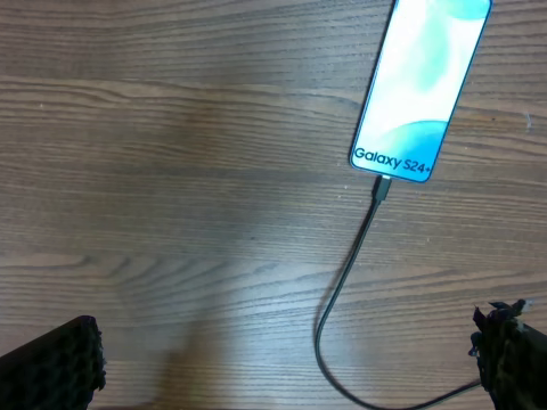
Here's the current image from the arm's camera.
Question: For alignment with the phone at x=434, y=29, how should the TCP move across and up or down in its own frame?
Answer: 0.124 m to the right, 0.070 m up

